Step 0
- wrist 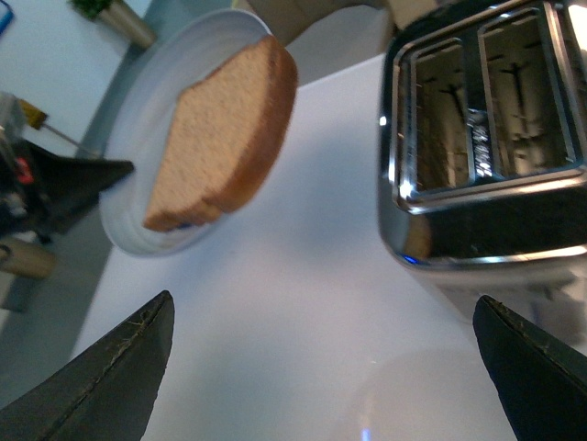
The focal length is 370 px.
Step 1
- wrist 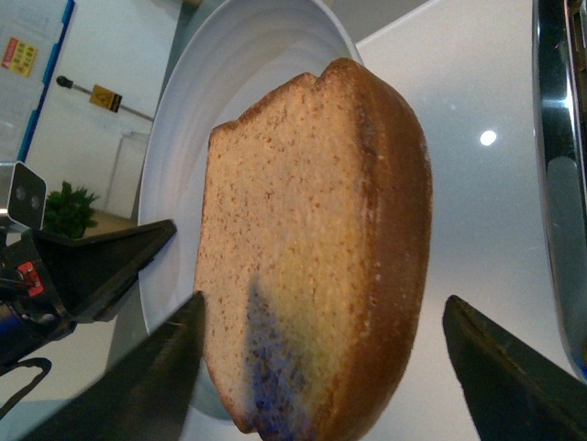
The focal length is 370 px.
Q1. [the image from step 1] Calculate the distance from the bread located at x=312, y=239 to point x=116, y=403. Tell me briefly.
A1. Going straight from the bread located at x=312, y=239 to point x=116, y=403 covers 5.3 centimeters.

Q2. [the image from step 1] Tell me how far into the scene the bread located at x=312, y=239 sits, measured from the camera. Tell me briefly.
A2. The z-distance from the camera to the bread located at x=312, y=239 is 9.2 centimeters.

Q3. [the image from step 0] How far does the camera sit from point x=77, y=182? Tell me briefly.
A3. In camera coordinates, point x=77, y=182 has a depth of 28.8 centimeters.

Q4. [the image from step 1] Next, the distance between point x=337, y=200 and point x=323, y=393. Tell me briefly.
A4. Measured point to point, point x=337, y=200 and point x=323, y=393 are 4.2 centimeters apart.

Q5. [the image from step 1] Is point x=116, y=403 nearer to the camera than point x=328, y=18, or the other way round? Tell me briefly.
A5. Between point x=328, y=18 and point x=116, y=403, the one more in the foreground is point x=116, y=403.

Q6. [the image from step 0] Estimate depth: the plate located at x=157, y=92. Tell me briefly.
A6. The camera is separated from the plate located at x=157, y=92 by 32.5 centimeters.

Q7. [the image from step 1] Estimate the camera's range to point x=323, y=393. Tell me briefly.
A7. Relative to the camera, point x=323, y=393 sits at a depth of 7.8 centimeters.

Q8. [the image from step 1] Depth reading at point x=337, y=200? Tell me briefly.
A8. Seen from the camera, point x=337, y=200 lies at a depth of 8.4 centimeters.

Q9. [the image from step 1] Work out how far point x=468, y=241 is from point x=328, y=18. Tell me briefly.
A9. Point x=328, y=18 lies at a distance from point x=468, y=241 of about 31.2 centimeters.

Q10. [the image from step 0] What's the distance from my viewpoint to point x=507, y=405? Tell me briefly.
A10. From where the picture was taken, point x=507, y=405 is about 8.8 centimeters away.

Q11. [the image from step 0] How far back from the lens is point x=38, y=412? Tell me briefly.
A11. The camera is separated from point x=38, y=412 by 6.0 centimeters.

